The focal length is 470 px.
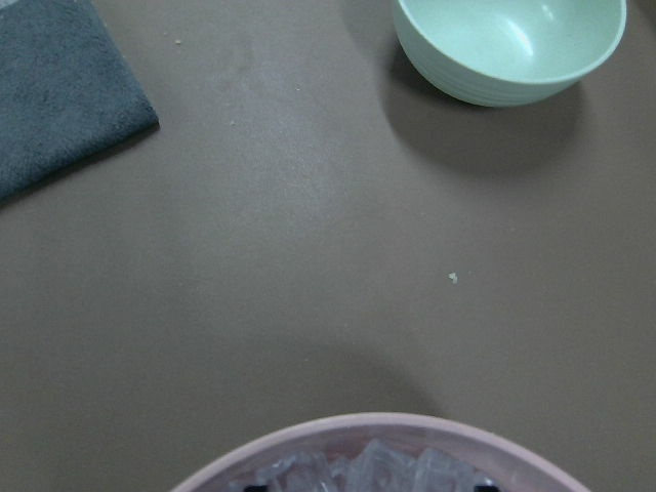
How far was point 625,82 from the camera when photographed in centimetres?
32.1

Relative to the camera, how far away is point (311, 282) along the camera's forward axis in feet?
0.85

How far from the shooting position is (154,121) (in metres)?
0.28

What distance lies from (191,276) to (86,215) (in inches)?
2.64

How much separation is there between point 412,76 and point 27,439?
293 mm

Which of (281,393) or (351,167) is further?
(351,167)

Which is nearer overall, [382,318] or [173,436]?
[173,436]

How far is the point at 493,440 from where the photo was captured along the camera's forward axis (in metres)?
0.15

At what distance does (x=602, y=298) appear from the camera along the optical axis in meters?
0.27

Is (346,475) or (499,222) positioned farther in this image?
(499,222)

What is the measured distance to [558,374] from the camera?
254mm

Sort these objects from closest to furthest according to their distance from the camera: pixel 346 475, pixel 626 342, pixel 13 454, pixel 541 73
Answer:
pixel 346 475 < pixel 13 454 < pixel 626 342 < pixel 541 73

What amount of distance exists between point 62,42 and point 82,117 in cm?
5.4

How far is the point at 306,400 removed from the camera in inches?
9.39

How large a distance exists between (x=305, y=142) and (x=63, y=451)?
8.00 inches

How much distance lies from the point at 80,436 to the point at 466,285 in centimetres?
21.1

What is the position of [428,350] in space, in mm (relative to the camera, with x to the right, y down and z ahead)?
(53, 56, 252)

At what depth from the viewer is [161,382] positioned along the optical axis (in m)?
0.23

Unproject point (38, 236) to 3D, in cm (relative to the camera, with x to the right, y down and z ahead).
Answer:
(-15.5, -0.4, 25.2)

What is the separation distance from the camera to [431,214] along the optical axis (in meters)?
0.28

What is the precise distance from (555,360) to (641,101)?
0.19 meters

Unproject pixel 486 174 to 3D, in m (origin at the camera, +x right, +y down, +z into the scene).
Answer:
(0.096, -0.043, 0.289)

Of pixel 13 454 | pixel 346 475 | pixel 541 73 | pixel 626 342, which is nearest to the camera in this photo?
pixel 346 475
